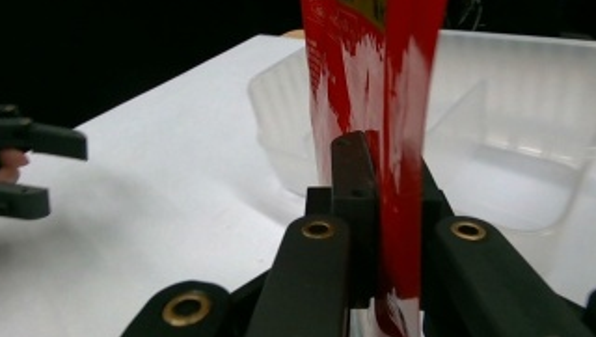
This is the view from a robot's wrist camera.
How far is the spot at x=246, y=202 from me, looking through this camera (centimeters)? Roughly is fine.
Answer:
Somewhere near 34 centimeters.
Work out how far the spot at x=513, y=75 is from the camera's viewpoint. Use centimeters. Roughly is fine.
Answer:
Approximately 28 centimeters.
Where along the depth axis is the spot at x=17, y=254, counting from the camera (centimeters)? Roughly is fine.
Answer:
I'd estimate 36 centimeters.
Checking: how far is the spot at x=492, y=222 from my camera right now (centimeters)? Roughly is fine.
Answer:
Around 26 centimeters.
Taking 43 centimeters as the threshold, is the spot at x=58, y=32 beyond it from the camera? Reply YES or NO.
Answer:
YES
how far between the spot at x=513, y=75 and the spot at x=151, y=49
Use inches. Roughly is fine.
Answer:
~42 inches
